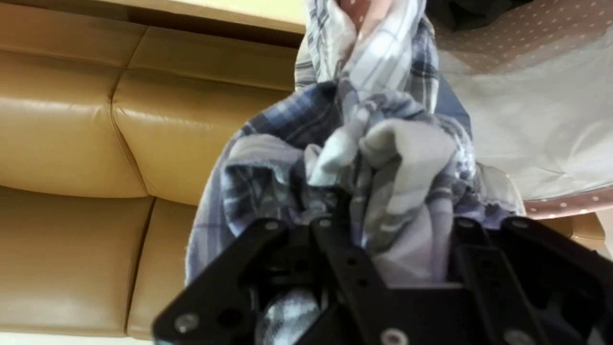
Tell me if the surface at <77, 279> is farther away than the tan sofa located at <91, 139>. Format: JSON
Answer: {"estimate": true}
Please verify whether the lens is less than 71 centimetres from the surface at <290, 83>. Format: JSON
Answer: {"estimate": false}
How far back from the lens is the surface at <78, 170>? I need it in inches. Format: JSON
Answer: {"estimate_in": 40.7}
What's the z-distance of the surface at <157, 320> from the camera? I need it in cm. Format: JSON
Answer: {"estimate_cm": 8.2}
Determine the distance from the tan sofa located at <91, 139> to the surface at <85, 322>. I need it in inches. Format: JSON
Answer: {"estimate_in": 24.2}
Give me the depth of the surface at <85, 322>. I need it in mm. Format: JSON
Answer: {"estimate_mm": 1116}
